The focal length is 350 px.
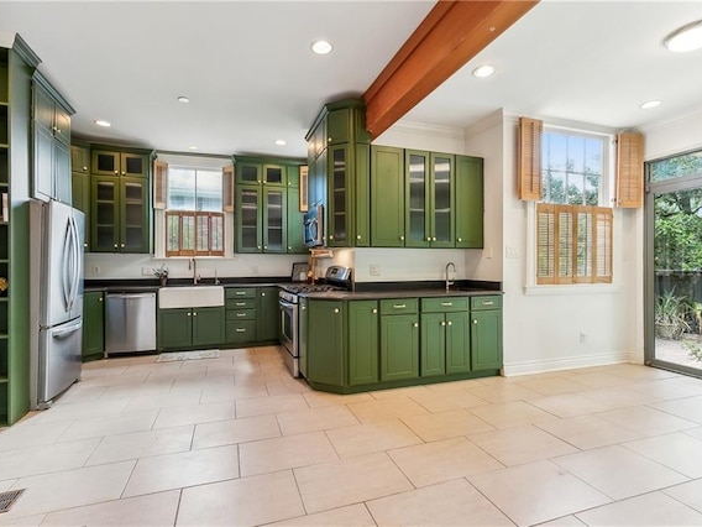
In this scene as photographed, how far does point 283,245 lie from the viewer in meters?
5.55

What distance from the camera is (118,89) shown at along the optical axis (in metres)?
3.24

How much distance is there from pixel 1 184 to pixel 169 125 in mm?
1973

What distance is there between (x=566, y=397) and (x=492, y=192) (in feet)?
7.20

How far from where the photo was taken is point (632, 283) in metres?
4.49

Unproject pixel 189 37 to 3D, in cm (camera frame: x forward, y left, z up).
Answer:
(251, 117, 163)

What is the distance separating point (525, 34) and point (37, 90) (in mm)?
3923

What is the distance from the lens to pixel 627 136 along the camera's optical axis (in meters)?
4.32

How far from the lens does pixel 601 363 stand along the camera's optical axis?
4354 mm

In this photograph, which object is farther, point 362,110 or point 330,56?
point 362,110

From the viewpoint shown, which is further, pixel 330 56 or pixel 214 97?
pixel 214 97

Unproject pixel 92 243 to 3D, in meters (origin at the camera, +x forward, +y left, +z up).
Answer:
(4.62, 3.50, 0.27)

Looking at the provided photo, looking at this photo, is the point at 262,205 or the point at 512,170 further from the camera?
the point at 262,205

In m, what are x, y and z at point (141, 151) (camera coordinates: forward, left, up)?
(4.80, 2.93, 1.56)

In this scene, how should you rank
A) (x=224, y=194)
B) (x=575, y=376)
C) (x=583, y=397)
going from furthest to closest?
(x=224, y=194), (x=575, y=376), (x=583, y=397)

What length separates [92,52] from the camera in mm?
2660

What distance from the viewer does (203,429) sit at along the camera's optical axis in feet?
8.31

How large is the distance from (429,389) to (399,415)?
28.5 inches

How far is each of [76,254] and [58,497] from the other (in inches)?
90.4

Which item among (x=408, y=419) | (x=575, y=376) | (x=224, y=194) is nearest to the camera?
(x=408, y=419)

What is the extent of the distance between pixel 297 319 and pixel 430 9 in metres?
2.90

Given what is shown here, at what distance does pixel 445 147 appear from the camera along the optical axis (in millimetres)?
4343

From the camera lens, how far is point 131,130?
427cm
